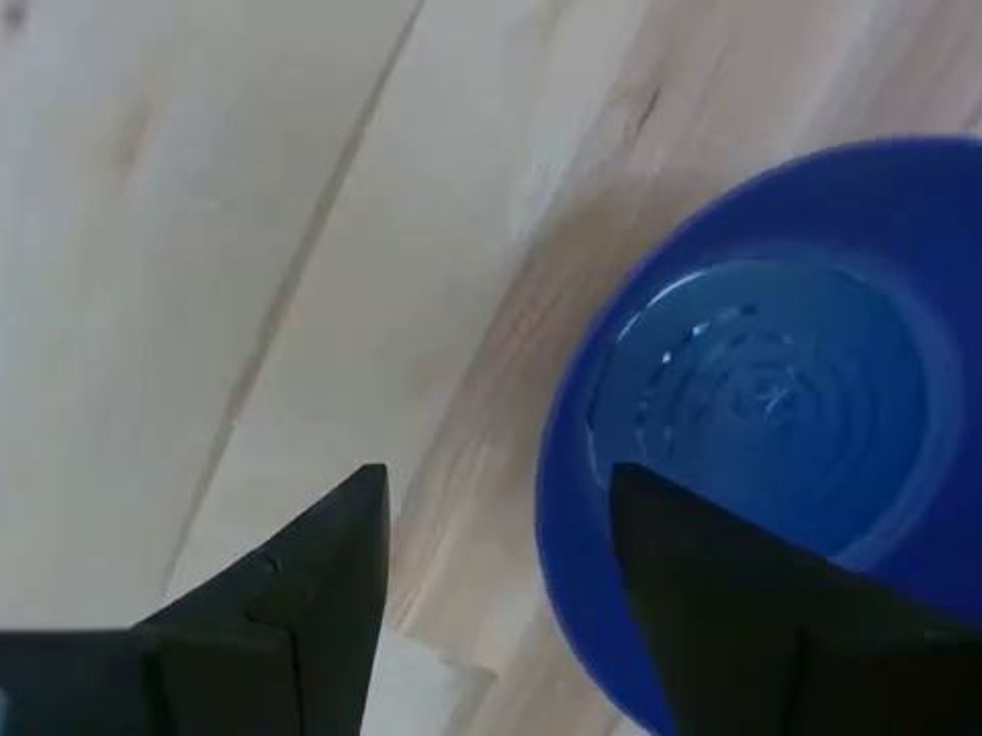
### Is the blue mini bowl at (784, 409) on the gripper's right or left side?
A. left B. right
B.

### what is distance of the blue mini bowl at (784, 409) to the camera
A. 0.15 meters B. 0.08 meters C. 0.04 meters D. 0.28 meters
A.

